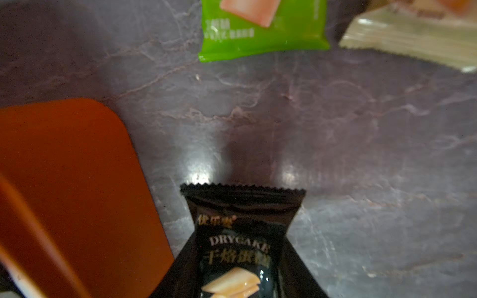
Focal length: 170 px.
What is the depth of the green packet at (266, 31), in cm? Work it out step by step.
Physical size ≈ 4.5 cm
Endpoints: (203, 31), (324, 31)
Apparent size = 324 - 203 = 121 px
Distance = focal length × physical size / apparent size = 170 × 4.5 / 121 = 6.3 cm
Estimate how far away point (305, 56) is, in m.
0.078
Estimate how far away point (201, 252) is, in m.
0.080
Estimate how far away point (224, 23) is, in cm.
6.2
